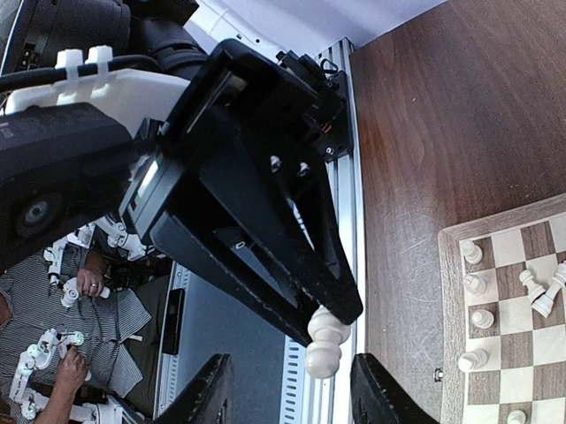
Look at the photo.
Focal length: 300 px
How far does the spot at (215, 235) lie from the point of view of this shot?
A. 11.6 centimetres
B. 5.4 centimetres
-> A.
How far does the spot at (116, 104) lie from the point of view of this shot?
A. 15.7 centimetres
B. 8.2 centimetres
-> B.
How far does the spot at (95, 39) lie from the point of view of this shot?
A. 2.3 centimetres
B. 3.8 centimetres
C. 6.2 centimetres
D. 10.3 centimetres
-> D.
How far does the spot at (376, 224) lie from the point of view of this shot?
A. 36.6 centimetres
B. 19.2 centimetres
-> A.
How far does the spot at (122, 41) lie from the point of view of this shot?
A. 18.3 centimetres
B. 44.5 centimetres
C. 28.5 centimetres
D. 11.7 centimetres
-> D.
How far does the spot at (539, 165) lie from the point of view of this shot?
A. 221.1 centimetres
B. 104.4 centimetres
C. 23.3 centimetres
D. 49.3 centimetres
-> C.
